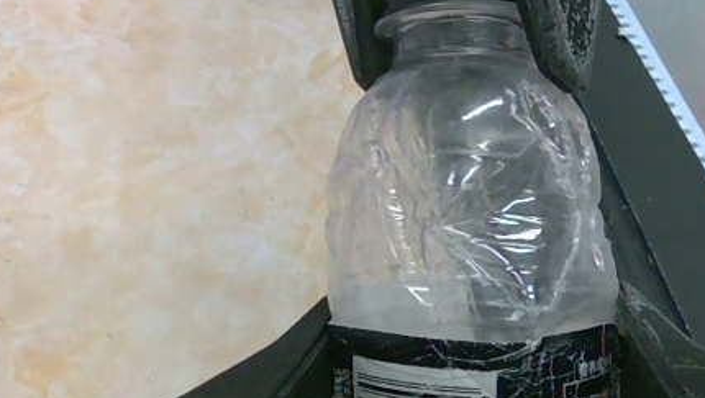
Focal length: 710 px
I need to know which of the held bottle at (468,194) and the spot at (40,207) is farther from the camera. spot at (40,207)
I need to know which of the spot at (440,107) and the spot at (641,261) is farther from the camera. spot at (641,261)
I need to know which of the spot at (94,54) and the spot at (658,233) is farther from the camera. spot at (94,54)
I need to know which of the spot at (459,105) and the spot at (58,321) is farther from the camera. spot at (58,321)
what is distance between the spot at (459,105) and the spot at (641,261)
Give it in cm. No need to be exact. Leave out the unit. 26
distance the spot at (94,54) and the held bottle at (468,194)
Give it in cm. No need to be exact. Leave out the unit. 38
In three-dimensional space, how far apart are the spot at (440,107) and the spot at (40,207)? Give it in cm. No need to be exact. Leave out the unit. 30
